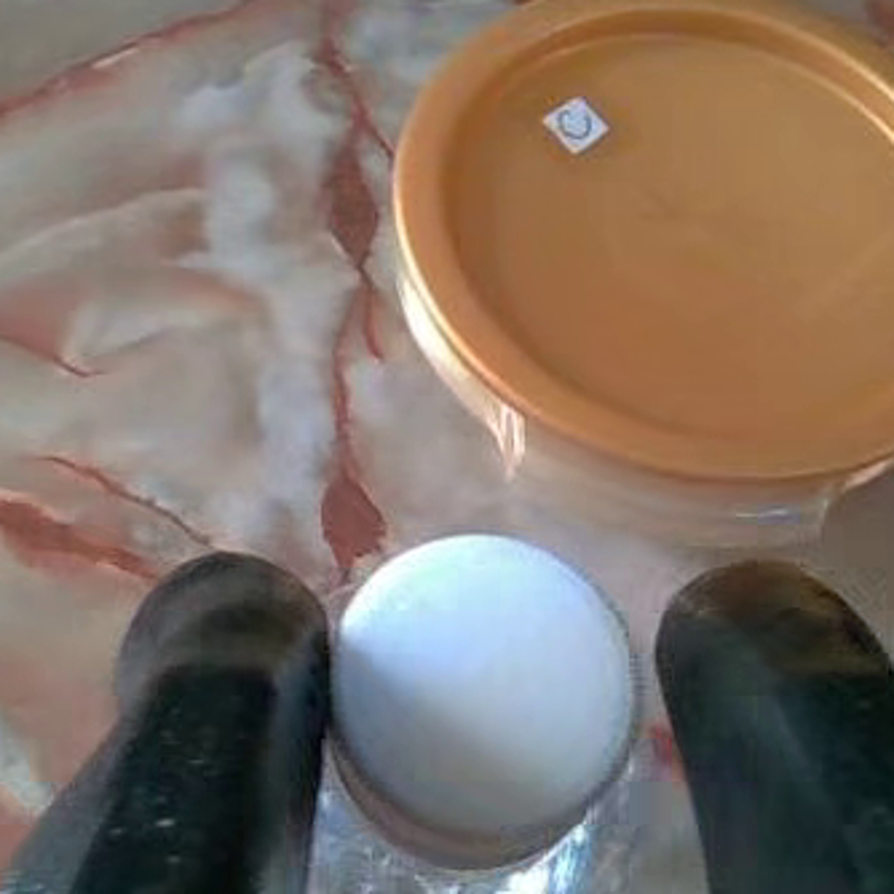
If both were moved onto an empty tray, which would take up more of its surface, the round white cap at pixel (483, 662) or the orange container at pixel (710, 244)?
the orange container
One statement says the orange container at pixel (710, 244) is right of the image centre; another says it is left. Which should be accepted, the second or the first?
the first
